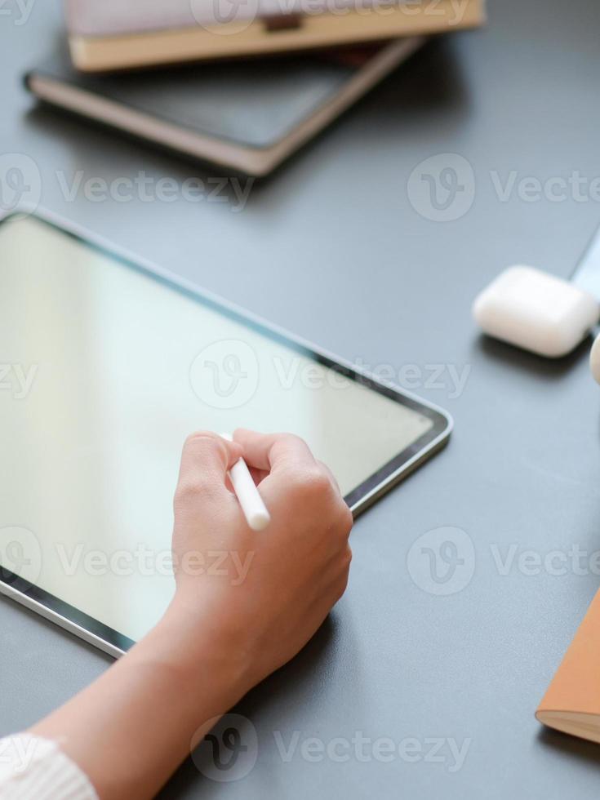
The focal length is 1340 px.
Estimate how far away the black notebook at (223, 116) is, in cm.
127.7
